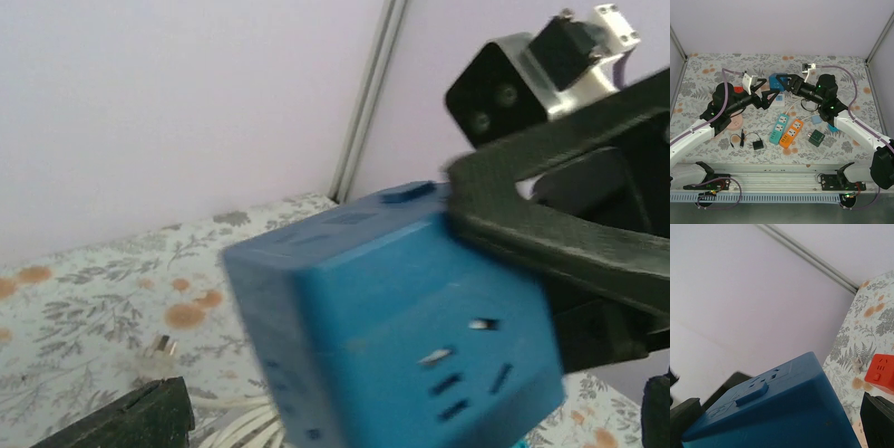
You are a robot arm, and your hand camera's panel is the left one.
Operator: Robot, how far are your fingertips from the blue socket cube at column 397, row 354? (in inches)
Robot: 0.5 in
